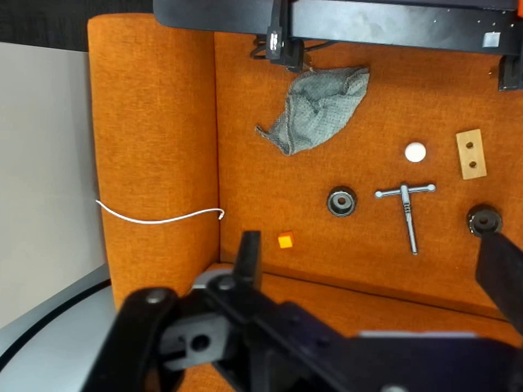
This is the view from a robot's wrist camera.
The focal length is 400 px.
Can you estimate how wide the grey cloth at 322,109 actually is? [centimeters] Approximately 13.0 cm
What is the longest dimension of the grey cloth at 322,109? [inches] Approximately 8.0 in
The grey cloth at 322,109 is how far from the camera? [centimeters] Approximately 74.9 cm
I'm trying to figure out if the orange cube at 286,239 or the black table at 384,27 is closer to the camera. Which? The black table
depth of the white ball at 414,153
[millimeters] Approximately 737 mm
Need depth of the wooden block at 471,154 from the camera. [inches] Approximately 28.7 in
